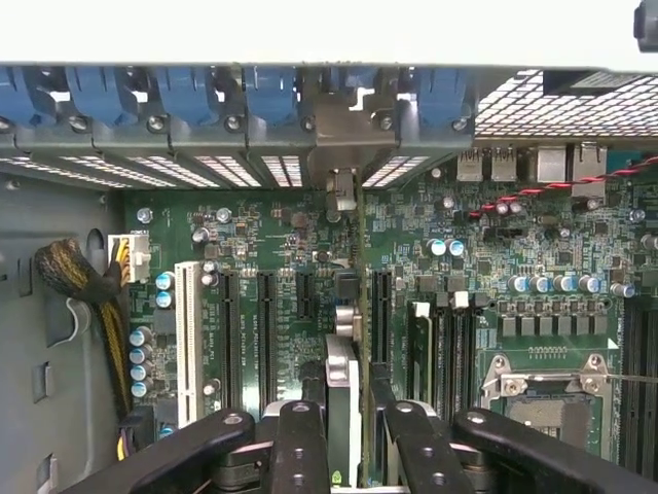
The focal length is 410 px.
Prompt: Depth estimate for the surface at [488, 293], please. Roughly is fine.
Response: Approximately 223 mm.

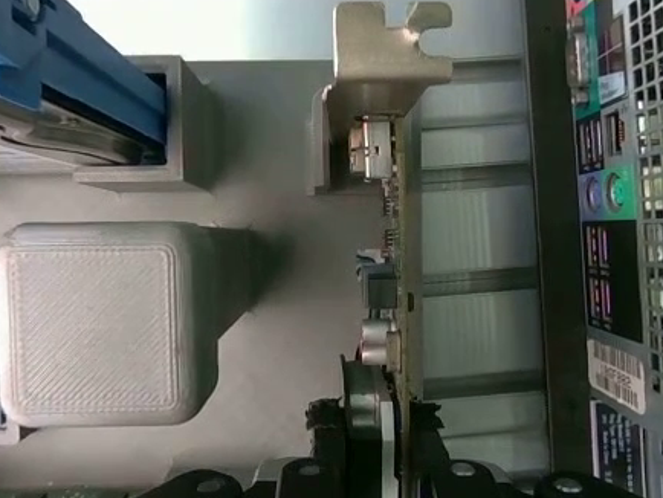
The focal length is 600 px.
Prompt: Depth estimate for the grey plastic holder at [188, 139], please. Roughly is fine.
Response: Approximately 189 mm.

